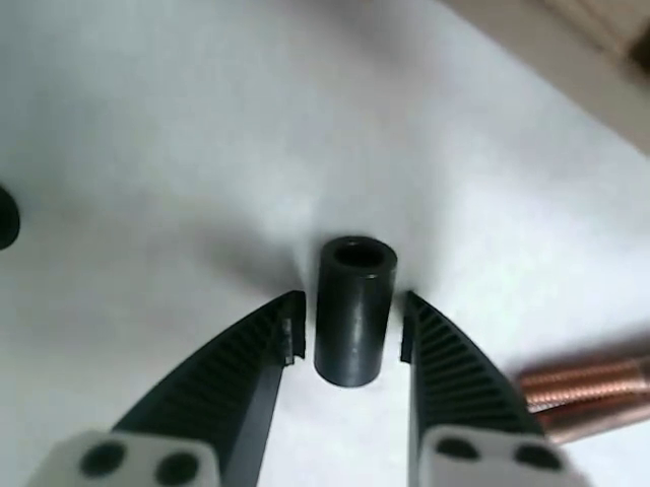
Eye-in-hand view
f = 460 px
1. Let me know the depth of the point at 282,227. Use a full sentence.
The camera is separated from the point at 282,227 by 0.101 m.
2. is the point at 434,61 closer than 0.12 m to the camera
yes
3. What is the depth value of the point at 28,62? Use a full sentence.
The point at 28,62 has a depth from the camera of 0.085 m.
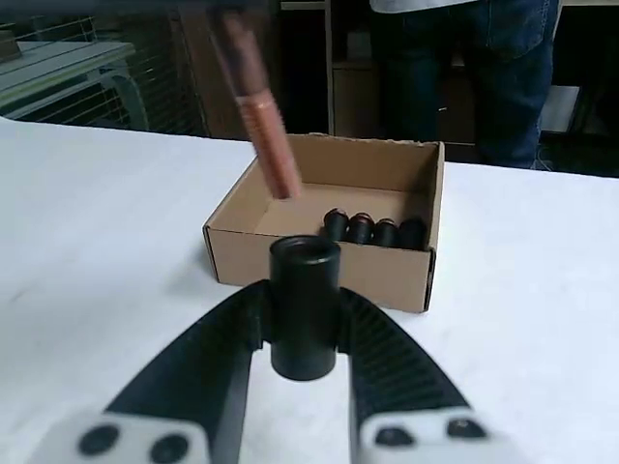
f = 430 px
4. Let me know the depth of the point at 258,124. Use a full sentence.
The camera is separated from the point at 258,124 by 0.110 m.
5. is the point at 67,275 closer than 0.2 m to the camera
no
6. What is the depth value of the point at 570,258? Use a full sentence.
The point at 570,258 has a depth from the camera of 0.321 m.
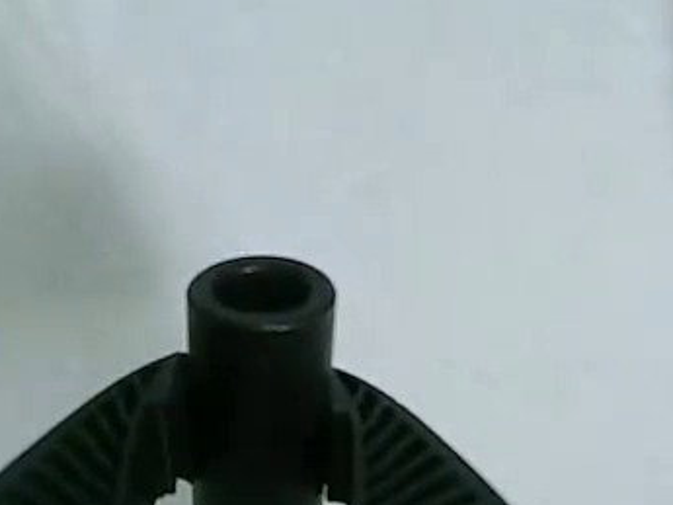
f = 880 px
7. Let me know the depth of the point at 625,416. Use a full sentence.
The camera is separated from the point at 625,416 by 0.178 m.
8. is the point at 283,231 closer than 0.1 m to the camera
no
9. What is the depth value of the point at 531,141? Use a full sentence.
The point at 531,141 has a depth from the camera of 0.162 m.
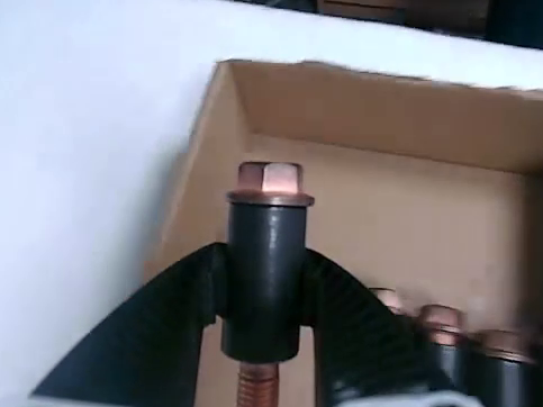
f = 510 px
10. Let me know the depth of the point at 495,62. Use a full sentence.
The camera is separated from the point at 495,62 by 0.247 m.
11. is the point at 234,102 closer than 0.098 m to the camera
no
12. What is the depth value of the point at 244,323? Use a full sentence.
The point at 244,323 has a depth from the camera of 0.122 m.
